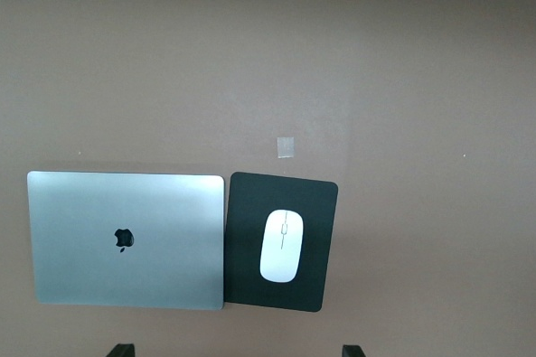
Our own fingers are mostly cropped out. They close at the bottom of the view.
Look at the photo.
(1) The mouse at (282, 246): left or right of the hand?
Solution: Right for the mouse at (282, 246).
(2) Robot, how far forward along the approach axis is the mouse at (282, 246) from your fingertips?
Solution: Approximately 14.9 inches.
